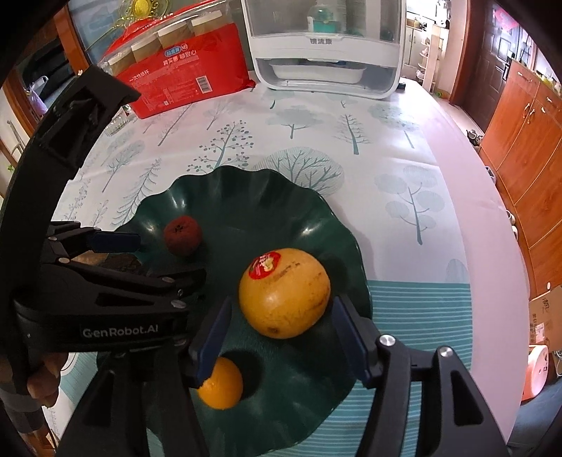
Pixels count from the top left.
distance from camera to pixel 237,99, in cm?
around 32.2 cm

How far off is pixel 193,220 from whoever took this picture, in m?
around 0.163 m

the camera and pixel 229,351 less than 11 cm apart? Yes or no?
no

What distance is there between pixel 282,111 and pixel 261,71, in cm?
around 11.5 cm

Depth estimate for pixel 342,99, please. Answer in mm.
around 286 mm

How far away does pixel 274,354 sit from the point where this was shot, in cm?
around 12.8 cm

